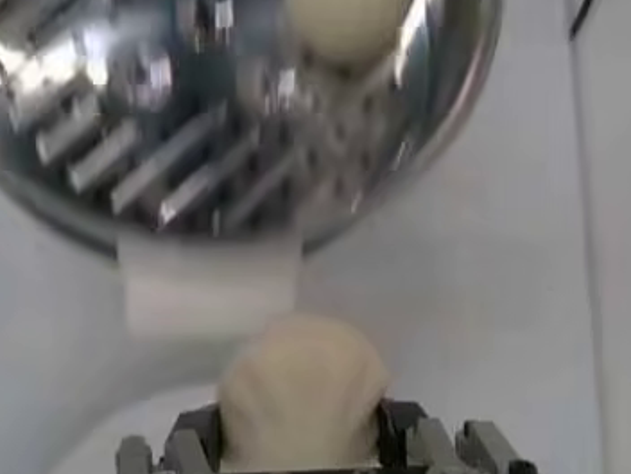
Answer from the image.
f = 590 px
> Find the real distance, not the image one, between the held bun seen at [302, 390] and the spot at pixel [364, 266]. Roughly is fine.
30 cm.
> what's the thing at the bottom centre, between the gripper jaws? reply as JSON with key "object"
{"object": "pale, rounded bun-like item"}
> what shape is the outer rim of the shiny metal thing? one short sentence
Its rim is curved and looks round.
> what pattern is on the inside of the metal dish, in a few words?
slanted slots and small holes
